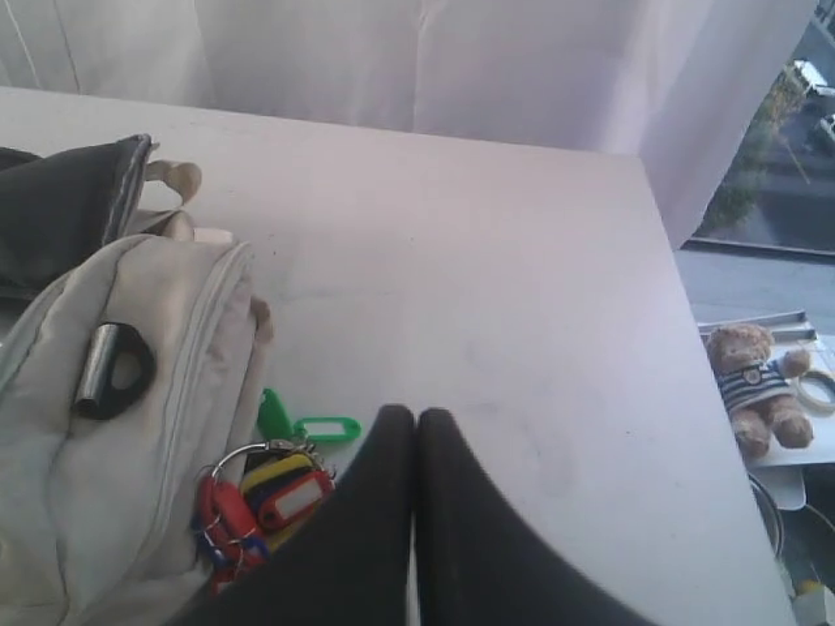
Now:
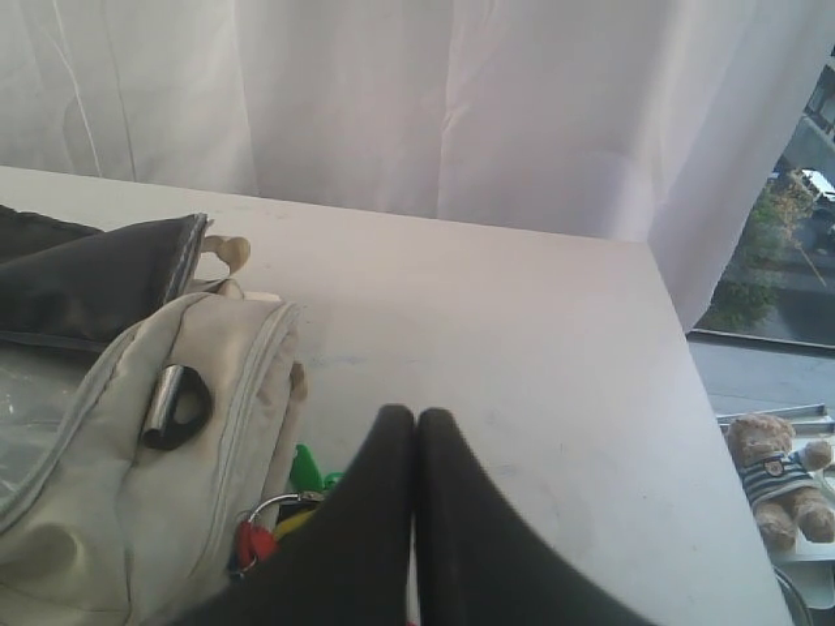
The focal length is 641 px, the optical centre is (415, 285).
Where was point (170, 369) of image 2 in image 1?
[103, 329]
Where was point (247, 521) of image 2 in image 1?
[210, 475]
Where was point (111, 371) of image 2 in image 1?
[35, 332]
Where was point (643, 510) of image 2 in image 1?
[626, 445]
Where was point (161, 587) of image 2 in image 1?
[102, 574]
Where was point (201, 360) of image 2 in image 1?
[140, 316]
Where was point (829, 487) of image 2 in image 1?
[805, 393]
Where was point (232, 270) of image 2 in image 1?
[184, 200]
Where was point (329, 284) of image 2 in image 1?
[296, 210]
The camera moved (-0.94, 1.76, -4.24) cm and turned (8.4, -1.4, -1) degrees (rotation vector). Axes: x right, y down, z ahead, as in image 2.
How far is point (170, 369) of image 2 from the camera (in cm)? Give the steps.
In image 1: (103, 329)
Lens distortion: small
With the camera's turn undone = (103, 329) rotated by (-8.4, 1.4, 1) degrees = (115, 419)
Disparity in x = 115 − 170 = -55 px
Pixels from centre = 115 − 415 = -300 px
Depth = (focal length × move right − pixels from centre × move ahead) / disparity = (641 × (-0.94) − (-300) × (-4.24)) / (-55) = (-602.54 − 1272) / (-55) = -1874.54 / (-55) = 34.1 cm
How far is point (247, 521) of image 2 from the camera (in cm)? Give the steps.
In image 1: (210, 475)
Lens distortion: small
With the camera's turn undone = (210, 475) rotated by (-8.4, 1.4, 1) degrees = (212, 577)
Disparity in y = 577 − 521 = 56 px
Pixels from centre = 577 − 285 = 292 px
Depth = (focal length × move down − pixels from centre × move ahead) / disparity = (641 × 1.76 − 292 × (-4.24)) / 56 = (1128.16 − (-1238.08)) / 56 = 2366.24 / 56 = 42.3 cm
